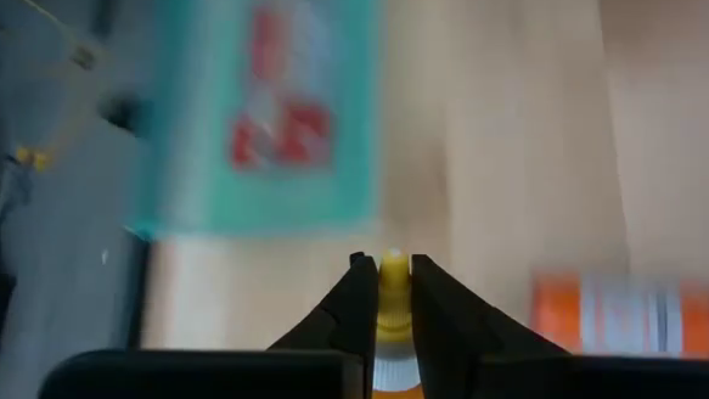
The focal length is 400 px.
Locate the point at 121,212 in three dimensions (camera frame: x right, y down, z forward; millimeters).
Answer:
(-1099, 60, 1834)

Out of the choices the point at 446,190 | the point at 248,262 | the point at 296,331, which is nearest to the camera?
the point at 296,331

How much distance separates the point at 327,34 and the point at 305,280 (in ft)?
0.634

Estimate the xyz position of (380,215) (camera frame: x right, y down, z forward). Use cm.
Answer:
(1.8, 1.1, 27.3)

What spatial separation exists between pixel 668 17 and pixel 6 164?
3.300 m

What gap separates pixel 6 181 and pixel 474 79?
3.137m

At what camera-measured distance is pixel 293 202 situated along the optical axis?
30.3cm

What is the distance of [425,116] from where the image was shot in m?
0.274

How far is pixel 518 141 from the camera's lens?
0.790ft

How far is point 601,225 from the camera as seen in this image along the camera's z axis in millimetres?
211

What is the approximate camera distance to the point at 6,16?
3.002 meters

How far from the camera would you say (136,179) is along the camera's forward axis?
0.996ft

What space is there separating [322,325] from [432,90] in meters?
0.239

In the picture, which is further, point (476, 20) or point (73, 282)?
point (73, 282)

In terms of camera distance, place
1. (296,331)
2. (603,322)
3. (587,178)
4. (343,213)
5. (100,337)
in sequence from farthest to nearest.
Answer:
(100,337) > (343,213) > (587,178) > (603,322) > (296,331)

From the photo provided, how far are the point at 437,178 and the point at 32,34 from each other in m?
3.558

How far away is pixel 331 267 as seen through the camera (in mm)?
283

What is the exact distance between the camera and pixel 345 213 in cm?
27.9

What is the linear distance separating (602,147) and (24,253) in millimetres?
2791

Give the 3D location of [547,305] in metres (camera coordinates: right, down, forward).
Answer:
(0.091, 0.050, 0.184)

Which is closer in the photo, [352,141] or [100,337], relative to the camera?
[352,141]

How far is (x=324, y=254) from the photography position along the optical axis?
0.943 ft

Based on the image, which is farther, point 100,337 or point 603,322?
point 100,337
